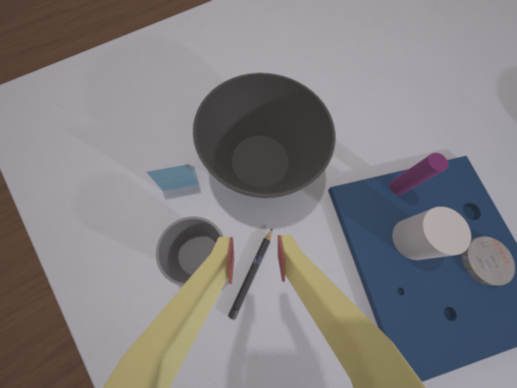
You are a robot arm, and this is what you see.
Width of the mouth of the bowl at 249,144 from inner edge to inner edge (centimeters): 13.3 cm
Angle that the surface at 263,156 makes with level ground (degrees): 0 deg
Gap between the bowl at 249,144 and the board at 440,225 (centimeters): 4.0 cm
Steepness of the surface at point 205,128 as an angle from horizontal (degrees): 69 deg
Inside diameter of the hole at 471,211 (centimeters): 2.1 cm
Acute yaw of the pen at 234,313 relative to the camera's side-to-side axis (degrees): 65 deg
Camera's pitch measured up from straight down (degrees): 20 deg
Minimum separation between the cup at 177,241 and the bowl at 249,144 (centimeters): 3.5 cm
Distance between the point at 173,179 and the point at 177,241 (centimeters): 6.6 cm
